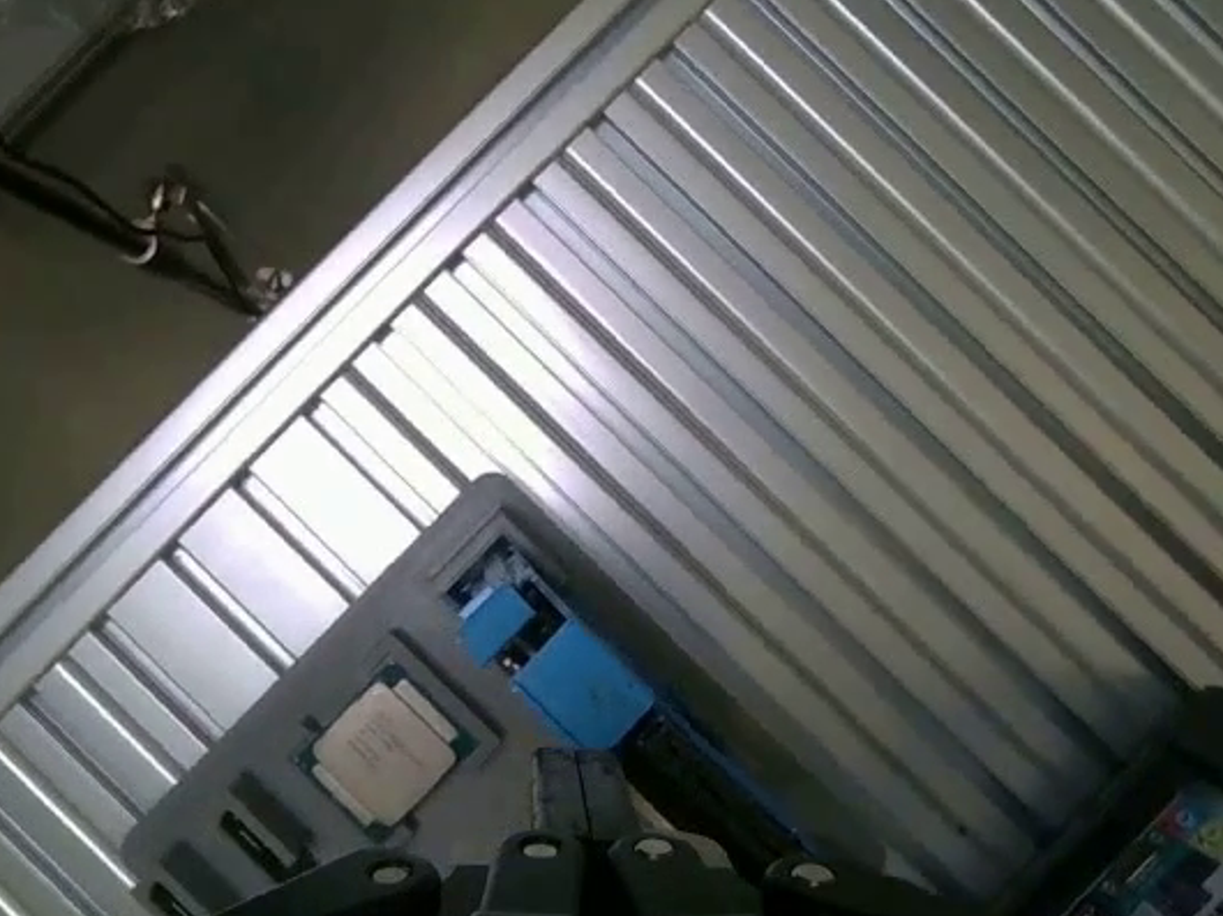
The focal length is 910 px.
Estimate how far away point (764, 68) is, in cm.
36.3
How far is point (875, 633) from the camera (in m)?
0.351
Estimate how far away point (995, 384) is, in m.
0.355
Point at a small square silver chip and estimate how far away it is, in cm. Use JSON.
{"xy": [379, 748], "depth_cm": 32.8}
